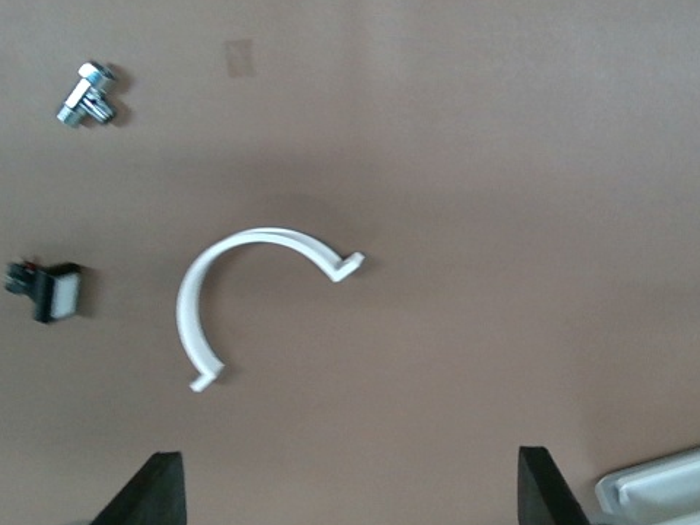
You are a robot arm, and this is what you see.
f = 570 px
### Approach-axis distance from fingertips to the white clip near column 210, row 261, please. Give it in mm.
About 337 millimetres.

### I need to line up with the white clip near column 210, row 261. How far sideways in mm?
For the white clip near column 210, row 261: 148 millimetres to the left.

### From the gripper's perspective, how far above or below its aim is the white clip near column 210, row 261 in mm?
You need 20 millimetres up.

